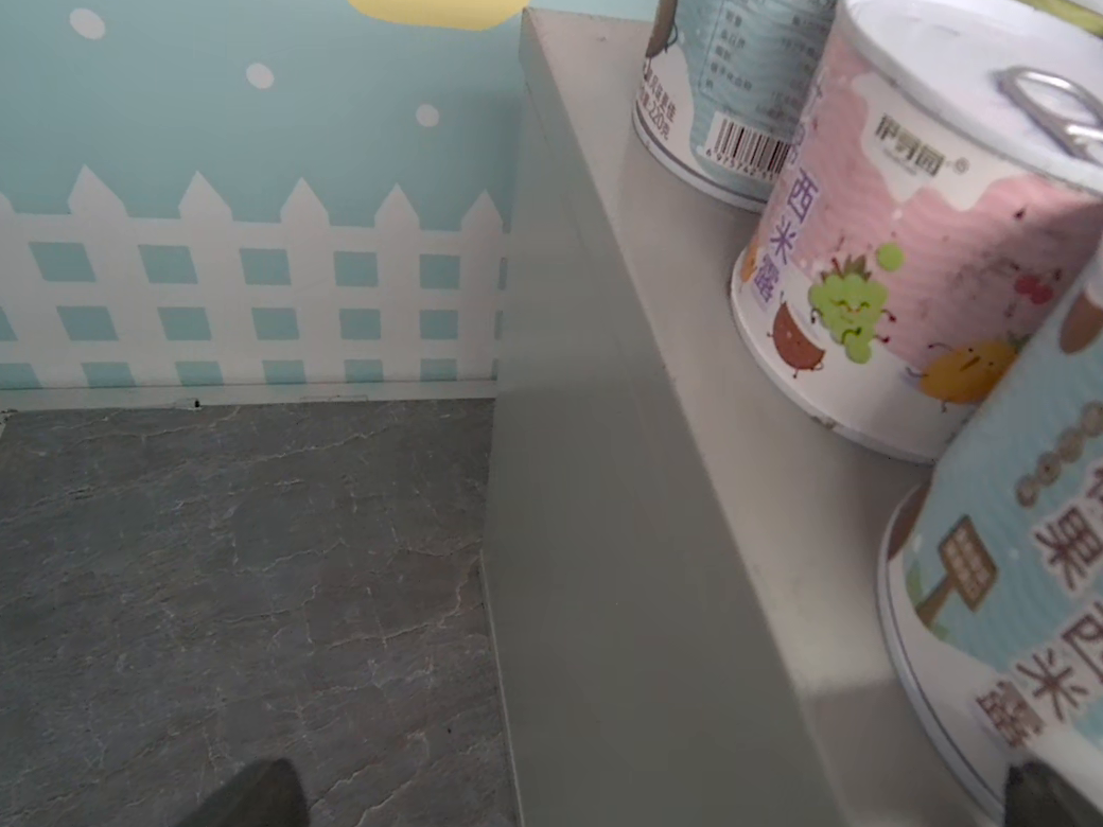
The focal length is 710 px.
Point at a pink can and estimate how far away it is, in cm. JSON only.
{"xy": [939, 228], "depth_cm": 11.6}
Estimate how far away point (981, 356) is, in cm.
12.6
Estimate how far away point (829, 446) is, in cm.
14.4
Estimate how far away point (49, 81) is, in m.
0.400
